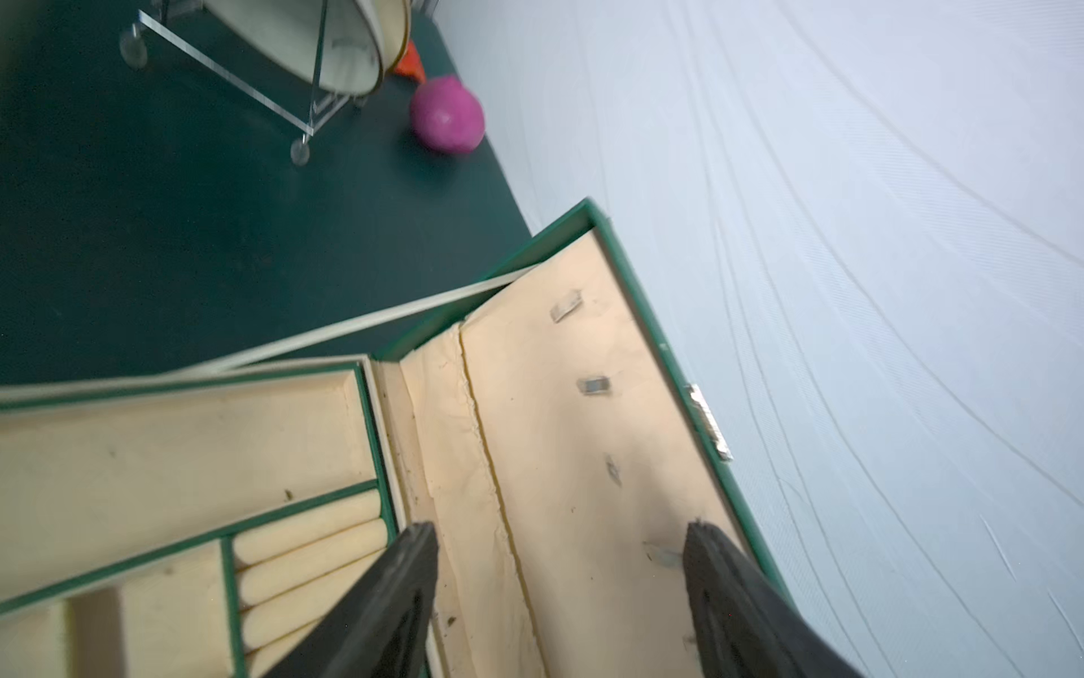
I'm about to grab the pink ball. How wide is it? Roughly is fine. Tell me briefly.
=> Width-wise, the pink ball comes in at 3 in.
